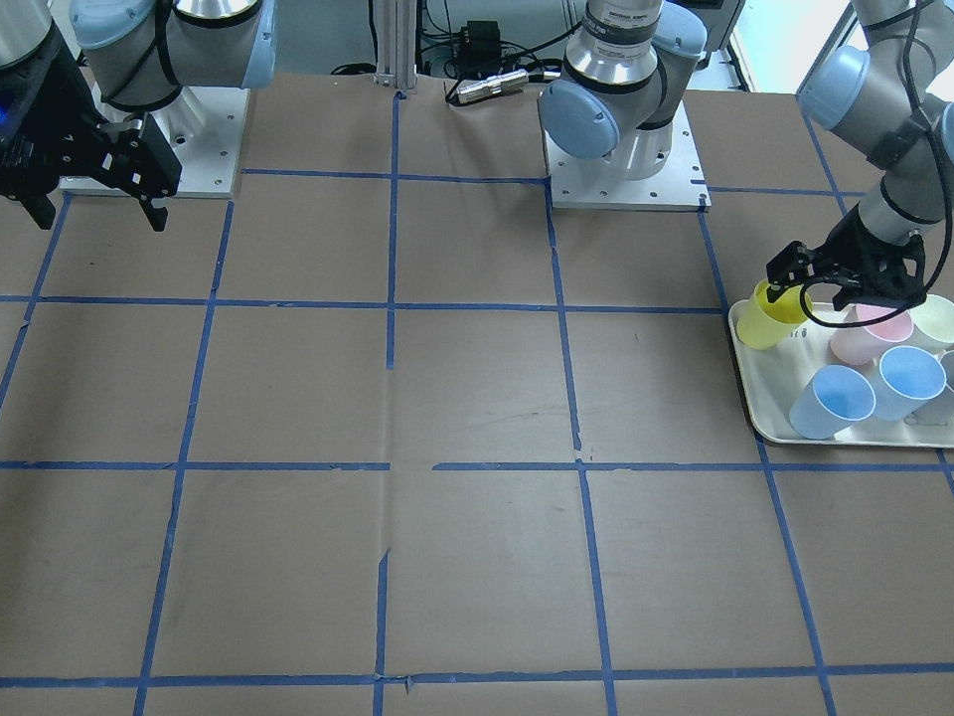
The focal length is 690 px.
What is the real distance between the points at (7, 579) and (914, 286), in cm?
103.4
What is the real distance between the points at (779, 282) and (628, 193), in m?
0.297
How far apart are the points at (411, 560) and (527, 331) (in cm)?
35.0
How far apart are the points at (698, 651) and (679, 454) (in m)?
0.233
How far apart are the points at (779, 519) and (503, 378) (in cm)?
37.8
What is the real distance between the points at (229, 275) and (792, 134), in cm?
95.6
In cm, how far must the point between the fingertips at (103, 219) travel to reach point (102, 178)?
7.5
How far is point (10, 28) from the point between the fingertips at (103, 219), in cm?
19.3
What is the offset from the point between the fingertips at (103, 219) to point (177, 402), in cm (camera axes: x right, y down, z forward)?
-6.1, 16.7, 31.5
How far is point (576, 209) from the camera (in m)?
1.080
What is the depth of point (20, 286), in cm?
95.6
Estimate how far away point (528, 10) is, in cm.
237.3
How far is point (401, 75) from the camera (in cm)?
116.8
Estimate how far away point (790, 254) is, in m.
0.834
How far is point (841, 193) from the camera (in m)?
1.117
